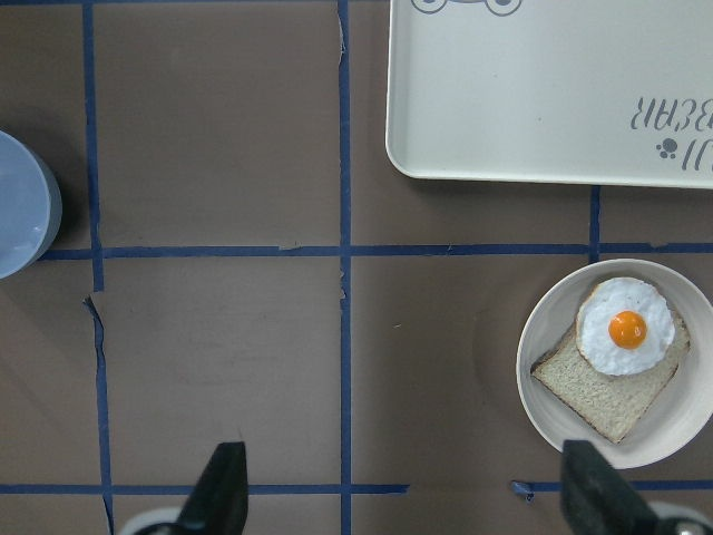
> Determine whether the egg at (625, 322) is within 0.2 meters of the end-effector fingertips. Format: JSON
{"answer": false}
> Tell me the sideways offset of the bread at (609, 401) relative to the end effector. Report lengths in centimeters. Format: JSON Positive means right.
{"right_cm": 22.3}
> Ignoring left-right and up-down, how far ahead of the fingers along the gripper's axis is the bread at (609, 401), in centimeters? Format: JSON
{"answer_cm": 32.3}
